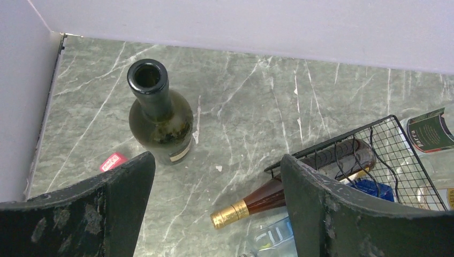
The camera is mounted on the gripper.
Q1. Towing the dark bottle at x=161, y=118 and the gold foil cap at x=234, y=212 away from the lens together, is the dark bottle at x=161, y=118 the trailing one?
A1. Yes

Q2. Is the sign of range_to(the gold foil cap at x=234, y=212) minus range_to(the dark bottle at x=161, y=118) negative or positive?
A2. Positive

